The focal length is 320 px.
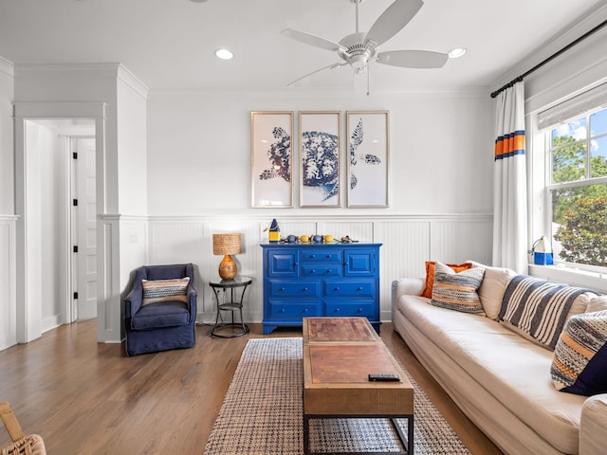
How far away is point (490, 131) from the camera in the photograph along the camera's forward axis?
406cm

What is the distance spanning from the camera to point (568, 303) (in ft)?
6.90

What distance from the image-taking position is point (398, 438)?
1.83m

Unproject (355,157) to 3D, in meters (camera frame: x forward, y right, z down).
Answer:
(4.05, 0.65, -0.88)

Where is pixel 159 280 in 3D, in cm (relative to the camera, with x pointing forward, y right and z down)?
(365, -163, 60)

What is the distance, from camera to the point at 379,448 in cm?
176

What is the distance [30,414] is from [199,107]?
340 centimetres

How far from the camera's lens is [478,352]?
2.04 metres

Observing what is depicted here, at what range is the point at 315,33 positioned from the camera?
9.26 ft

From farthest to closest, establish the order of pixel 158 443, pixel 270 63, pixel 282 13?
pixel 270 63 → pixel 282 13 → pixel 158 443

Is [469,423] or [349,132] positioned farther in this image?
[349,132]

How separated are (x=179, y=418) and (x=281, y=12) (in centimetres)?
302

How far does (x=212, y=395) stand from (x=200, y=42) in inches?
118

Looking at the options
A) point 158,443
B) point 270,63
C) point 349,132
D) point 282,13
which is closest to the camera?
point 158,443

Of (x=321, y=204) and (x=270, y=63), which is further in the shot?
(x=321, y=204)

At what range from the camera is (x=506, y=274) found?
2891 mm

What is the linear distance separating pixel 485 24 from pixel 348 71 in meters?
1.33

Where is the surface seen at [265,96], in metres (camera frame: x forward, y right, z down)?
(4.04, -0.48, -1.65)

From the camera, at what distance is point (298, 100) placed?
407 cm

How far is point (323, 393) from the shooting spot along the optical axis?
62.5 inches

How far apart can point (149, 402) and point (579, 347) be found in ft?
8.53

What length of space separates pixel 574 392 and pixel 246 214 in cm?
338

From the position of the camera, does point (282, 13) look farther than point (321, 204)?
No
